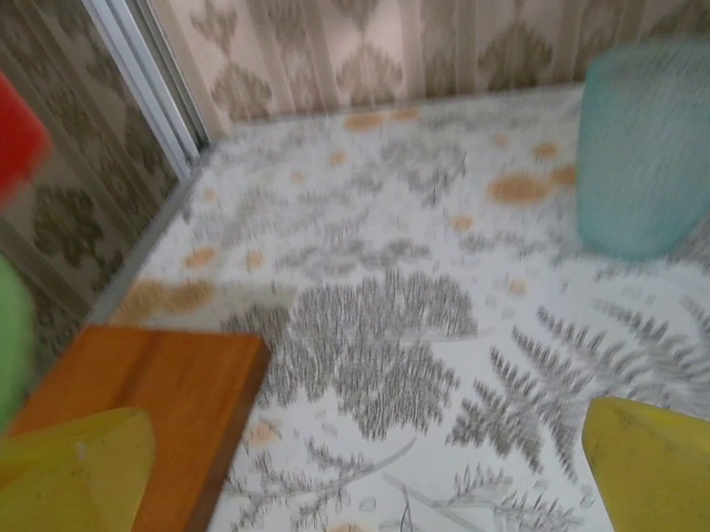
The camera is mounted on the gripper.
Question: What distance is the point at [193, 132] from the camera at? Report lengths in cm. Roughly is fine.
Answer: 49 cm

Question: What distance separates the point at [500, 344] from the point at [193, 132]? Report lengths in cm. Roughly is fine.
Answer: 42 cm

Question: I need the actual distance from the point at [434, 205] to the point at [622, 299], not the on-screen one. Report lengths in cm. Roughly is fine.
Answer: 14 cm

